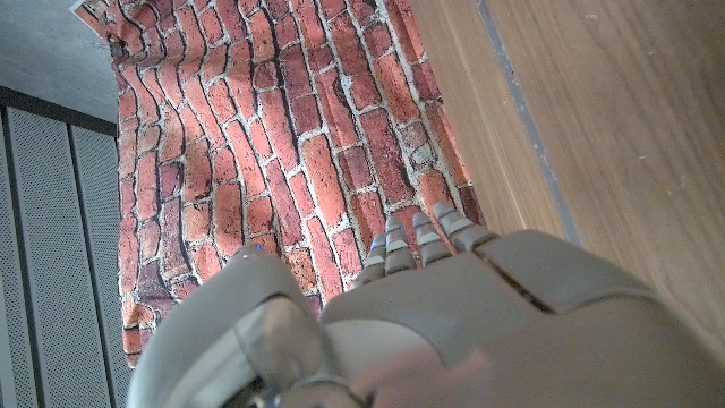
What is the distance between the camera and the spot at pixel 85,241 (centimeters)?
111.7 cm
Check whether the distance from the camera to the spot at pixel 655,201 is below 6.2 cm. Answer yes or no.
No
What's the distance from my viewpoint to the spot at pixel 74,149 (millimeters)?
1182 mm
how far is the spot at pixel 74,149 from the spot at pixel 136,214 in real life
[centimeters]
98.7 cm
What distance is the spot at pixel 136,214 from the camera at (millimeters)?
633 mm
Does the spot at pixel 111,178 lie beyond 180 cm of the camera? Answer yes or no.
No
